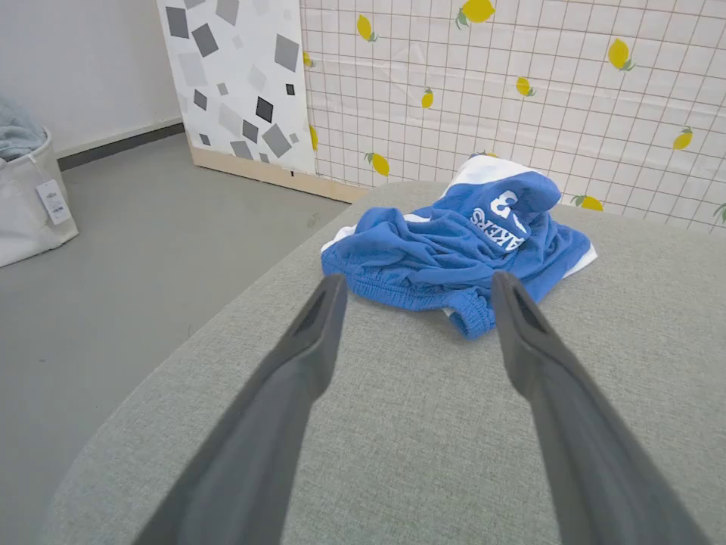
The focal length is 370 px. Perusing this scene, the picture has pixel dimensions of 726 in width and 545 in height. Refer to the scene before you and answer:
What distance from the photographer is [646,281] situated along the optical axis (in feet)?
0.959

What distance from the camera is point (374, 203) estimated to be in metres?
0.471

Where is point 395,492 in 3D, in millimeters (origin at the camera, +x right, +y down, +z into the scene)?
(17, 112, 190)

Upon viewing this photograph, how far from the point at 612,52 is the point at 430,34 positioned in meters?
0.396

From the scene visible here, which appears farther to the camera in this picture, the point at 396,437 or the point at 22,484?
the point at 22,484

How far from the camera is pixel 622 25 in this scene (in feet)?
2.109

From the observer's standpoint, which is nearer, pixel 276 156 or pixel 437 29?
pixel 437 29

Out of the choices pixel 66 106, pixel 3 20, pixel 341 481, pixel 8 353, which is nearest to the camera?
pixel 341 481

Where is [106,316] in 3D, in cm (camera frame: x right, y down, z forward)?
(-55.9, 9.5, 85.7)

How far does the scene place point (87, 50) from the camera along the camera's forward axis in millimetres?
1341

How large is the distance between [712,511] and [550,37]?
2.824ft

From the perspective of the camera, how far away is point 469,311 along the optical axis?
23.6cm

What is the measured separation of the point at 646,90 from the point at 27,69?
178.6 centimetres

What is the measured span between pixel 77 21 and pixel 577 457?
1824 mm

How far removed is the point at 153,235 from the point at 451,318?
109.1 centimetres

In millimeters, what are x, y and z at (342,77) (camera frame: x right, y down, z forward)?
(-56, -530, 983)

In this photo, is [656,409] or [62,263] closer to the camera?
[656,409]

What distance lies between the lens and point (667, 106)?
0.674 meters

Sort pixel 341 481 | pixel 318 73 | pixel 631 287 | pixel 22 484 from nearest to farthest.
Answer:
1. pixel 341 481
2. pixel 631 287
3. pixel 22 484
4. pixel 318 73

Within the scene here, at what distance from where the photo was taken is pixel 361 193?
114.7 cm

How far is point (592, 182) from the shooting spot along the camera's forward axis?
2.702 feet

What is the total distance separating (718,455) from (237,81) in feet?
4.343

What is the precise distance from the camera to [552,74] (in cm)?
74.7
